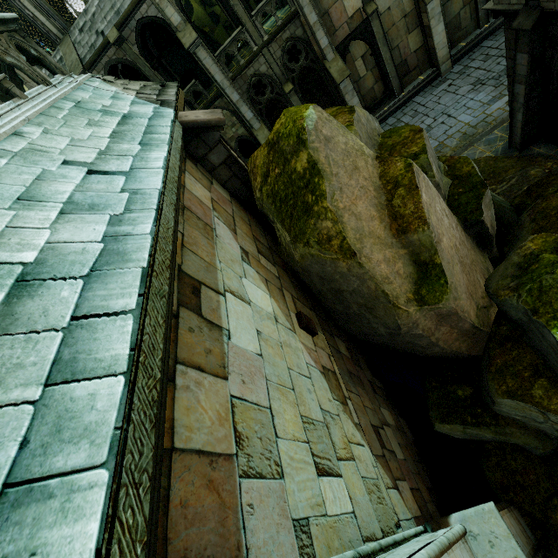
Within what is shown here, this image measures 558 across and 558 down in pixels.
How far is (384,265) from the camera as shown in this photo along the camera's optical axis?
14.8 feet

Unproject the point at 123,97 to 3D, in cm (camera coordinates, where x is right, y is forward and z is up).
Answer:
(-303, 543, 354)

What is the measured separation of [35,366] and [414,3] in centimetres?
2463

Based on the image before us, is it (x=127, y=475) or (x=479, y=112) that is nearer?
(x=127, y=475)

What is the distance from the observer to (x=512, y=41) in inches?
437

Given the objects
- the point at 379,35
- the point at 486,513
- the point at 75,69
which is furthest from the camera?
the point at 379,35

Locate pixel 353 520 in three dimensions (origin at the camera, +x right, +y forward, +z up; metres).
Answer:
(0.82, 3.07, -2.66)

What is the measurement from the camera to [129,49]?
15398 mm

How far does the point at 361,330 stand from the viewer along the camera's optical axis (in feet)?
18.5

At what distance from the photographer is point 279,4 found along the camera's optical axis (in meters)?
17.9

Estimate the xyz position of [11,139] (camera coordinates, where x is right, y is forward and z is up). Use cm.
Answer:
(-300, 314, 157)

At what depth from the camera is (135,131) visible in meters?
4.21

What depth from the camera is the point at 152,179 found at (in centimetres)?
316

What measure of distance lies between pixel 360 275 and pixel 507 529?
12.3 ft

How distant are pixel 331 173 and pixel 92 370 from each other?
4.07 metres

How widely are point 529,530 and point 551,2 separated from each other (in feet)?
46.3

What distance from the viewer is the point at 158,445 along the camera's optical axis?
5.35 ft

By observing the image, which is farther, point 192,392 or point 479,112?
point 479,112

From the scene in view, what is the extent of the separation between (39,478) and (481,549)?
4875mm

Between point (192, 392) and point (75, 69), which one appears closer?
point (192, 392)

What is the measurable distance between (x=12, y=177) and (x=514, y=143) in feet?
57.1

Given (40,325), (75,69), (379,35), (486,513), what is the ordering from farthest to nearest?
(379,35), (75,69), (486,513), (40,325)

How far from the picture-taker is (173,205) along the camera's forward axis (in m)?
3.16
